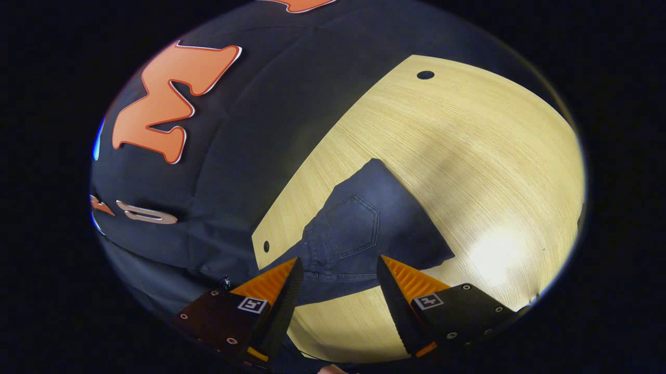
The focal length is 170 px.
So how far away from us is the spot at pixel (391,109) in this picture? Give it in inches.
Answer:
14.2 inches
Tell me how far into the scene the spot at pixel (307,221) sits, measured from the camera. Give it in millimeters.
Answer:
470 millimeters
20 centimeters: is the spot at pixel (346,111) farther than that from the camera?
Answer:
yes
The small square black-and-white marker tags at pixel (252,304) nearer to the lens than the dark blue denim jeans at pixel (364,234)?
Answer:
yes
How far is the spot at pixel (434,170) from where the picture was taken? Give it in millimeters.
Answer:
256 millimeters
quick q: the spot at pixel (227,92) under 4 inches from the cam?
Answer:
no
